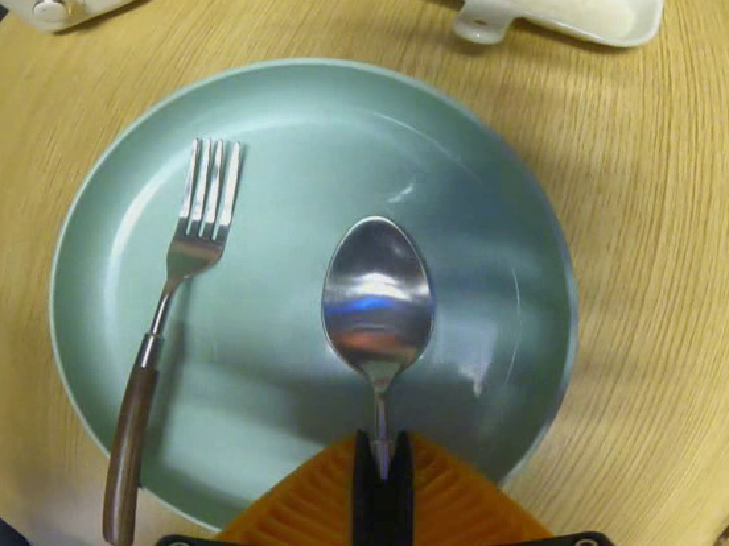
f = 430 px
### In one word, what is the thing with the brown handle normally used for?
Eating

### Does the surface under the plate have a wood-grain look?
Yes, the surface has a light wood-grain look.

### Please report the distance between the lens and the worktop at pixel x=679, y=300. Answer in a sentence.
The image puts the worktop at pixel x=679, y=300 at a depth of 5.9 inches.

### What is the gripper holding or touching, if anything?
The gripper is holding a metal spoon by its handle.

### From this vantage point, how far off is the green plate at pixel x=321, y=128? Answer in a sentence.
Relative to the camera, the green plate at pixel x=321, y=128 sits at a depth of 6.5 inches.

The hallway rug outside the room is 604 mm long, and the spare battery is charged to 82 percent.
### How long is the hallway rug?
604 mm

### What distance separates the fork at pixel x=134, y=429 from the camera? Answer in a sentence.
Seen from the camera, the fork at pixel x=134, y=429 lies at a depth of 5.5 inches.

